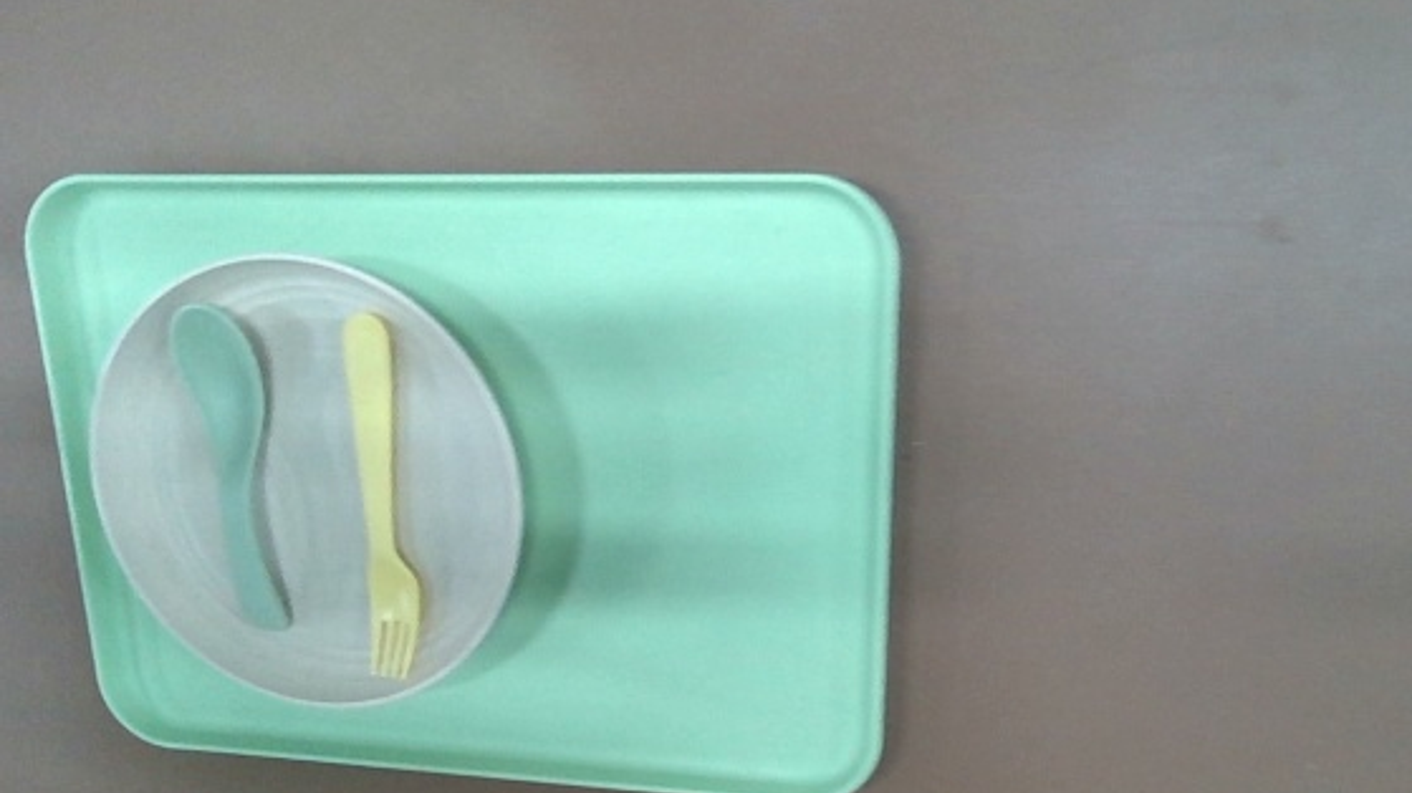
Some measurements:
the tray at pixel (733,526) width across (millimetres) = 270
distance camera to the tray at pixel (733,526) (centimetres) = 42
